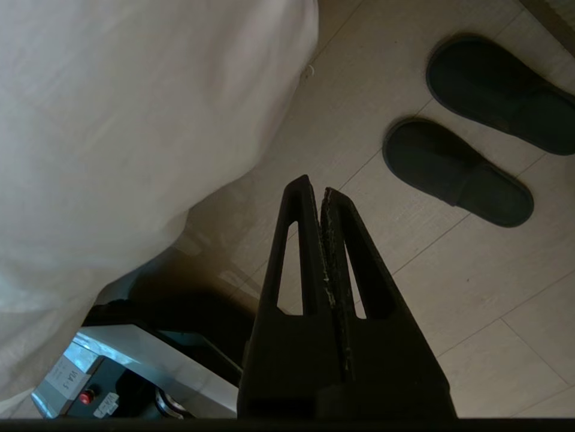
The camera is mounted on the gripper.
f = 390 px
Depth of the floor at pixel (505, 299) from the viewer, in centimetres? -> 81.3 cm
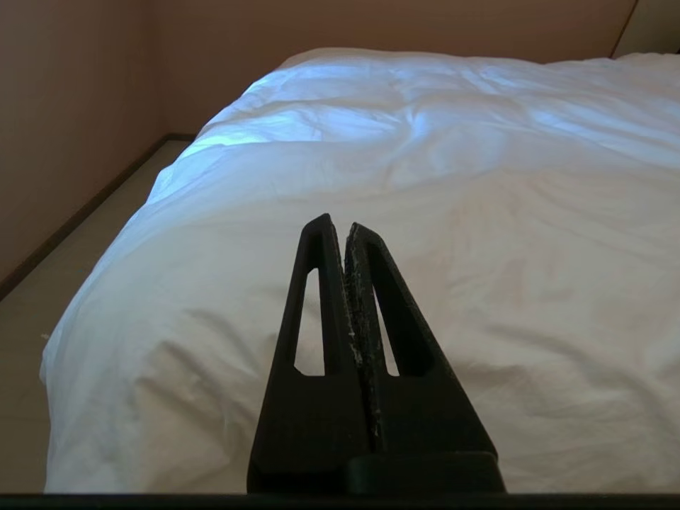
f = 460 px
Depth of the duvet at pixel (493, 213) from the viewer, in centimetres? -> 51.0 cm
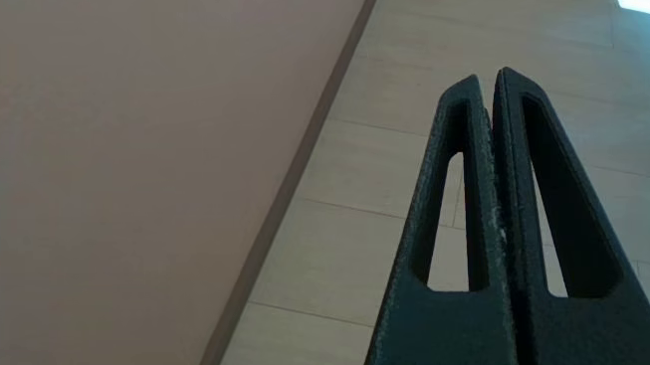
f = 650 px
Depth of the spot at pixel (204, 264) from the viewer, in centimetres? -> 80.7 cm
